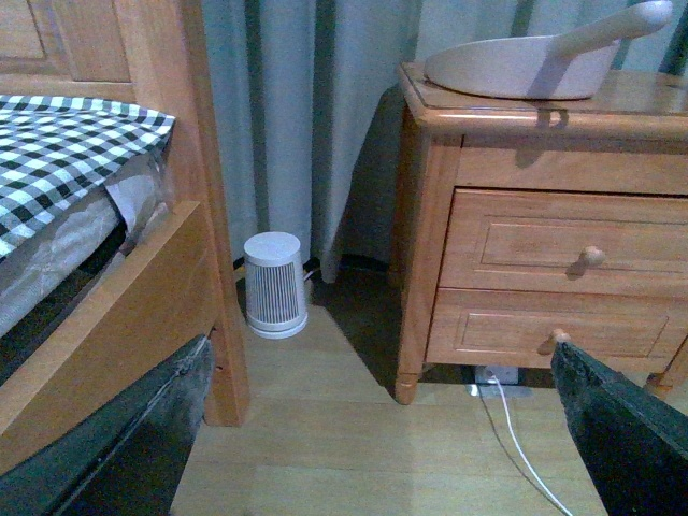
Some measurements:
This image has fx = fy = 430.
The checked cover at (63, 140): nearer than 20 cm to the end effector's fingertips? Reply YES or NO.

NO

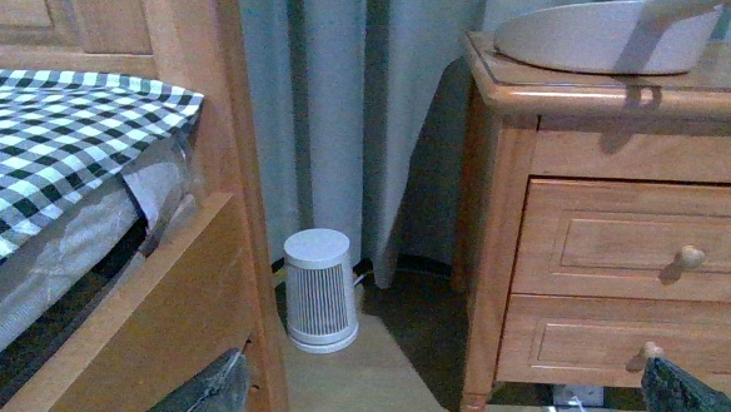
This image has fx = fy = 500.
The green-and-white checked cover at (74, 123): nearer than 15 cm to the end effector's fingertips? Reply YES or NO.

NO

